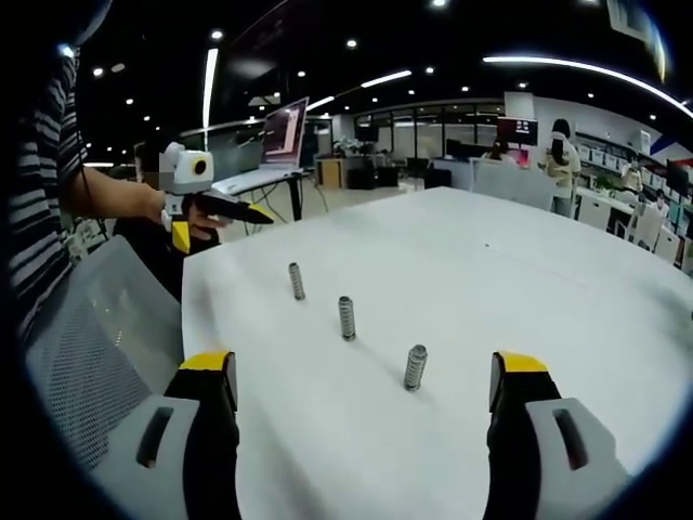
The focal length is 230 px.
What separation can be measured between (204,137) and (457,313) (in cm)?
627.7

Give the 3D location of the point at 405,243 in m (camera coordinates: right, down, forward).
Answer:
(0.112, -0.029, 0.506)

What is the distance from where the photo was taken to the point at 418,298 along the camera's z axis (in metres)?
0.321

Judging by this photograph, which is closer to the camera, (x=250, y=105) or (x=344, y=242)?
(x=344, y=242)

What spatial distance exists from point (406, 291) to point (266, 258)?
30.6cm

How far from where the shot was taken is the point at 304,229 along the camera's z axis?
2.082 feet

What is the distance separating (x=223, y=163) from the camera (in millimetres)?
4514

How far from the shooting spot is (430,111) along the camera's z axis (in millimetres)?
4519

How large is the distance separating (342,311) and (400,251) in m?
0.254

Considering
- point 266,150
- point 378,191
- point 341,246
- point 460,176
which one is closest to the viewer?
point 341,246

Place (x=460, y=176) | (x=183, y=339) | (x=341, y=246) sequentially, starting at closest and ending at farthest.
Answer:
(x=183, y=339), (x=341, y=246), (x=460, y=176)

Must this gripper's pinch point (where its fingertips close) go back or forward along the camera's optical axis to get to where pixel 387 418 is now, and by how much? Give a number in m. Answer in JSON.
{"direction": "forward", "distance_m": 0.038}

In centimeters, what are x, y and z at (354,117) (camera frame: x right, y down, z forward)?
(-1.9, -363.7, 525.7)

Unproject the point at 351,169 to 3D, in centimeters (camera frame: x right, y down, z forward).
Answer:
(-9.3, -203.1, 513.2)

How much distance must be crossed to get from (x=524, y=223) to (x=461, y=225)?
268 millimetres

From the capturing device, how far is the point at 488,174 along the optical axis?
1.037 m

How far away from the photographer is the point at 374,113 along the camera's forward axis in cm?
510.7

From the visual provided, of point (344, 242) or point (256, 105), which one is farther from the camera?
point (256, 105)

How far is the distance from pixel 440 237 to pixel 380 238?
14.5 cm

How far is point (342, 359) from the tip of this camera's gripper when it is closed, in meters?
0.119

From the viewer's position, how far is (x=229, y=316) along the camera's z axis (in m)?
0.298

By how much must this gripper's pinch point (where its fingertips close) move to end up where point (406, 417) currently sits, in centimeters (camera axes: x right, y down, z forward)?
(4.1, 8.1, 3.6)

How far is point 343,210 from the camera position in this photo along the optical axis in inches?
30.60

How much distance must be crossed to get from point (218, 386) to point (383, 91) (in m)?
6.427

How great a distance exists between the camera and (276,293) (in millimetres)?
355

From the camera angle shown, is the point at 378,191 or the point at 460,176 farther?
the point at 378,191

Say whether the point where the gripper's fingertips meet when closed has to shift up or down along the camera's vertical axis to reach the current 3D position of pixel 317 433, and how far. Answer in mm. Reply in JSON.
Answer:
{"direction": "down", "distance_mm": 91}
